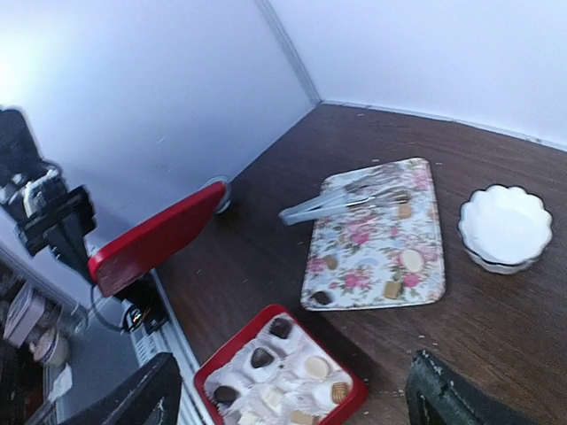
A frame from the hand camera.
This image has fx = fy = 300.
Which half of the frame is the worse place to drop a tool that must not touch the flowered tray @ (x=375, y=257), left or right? Right
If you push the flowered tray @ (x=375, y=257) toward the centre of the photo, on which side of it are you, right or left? Right
